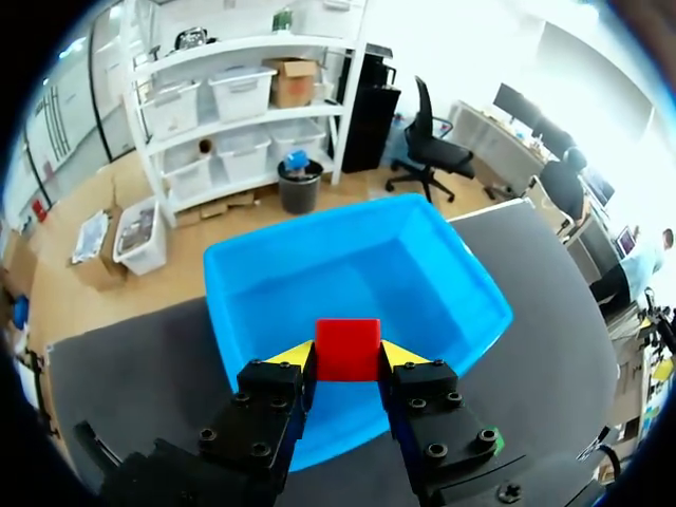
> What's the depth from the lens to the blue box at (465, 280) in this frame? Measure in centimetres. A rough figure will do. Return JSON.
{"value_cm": 20}
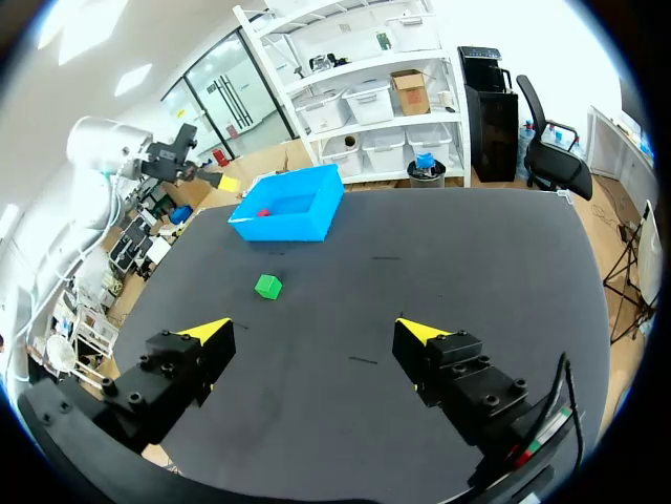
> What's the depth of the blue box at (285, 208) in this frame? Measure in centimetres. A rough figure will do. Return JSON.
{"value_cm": 54}
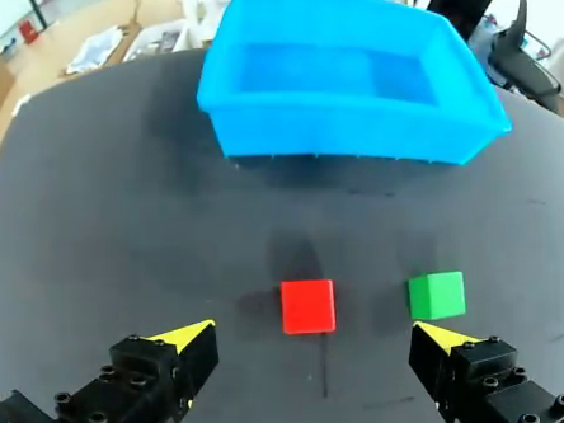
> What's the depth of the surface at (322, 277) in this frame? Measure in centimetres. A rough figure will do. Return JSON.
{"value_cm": 18}
